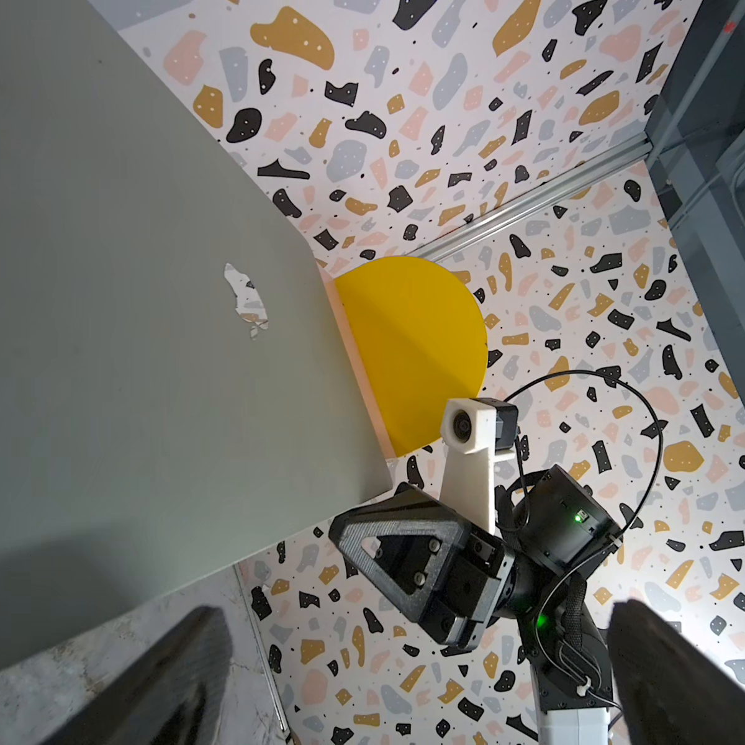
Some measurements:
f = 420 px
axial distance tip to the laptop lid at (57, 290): 0.04 m.
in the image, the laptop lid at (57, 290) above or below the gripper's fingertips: Above.
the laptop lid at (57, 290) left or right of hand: Left.
